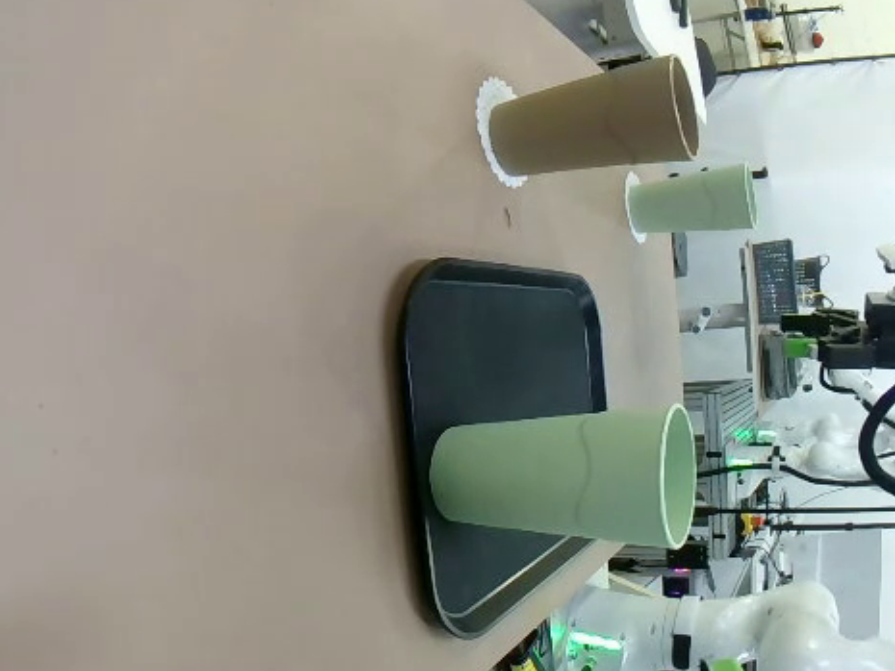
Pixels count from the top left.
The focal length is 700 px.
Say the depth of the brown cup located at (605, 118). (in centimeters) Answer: The range from the camera to the brown cup located at (605, 118) is 48.8 cm.
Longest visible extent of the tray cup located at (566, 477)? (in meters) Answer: The longest side of the tray cup located at (566, 477) is approximately 0.174 m.
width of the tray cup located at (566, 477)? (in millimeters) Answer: Edge to edge, the tray cup located at (566, 477) spans 72 mm.
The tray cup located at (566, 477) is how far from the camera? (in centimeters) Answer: From the lens, the tray cup located at (566, 477) is about 40.3 cm away.
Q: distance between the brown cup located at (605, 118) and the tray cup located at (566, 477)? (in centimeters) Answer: The segment joining the brown cup located at (605, 118) and the tray cup located at (566, 477) has a length of 27.9 cm.
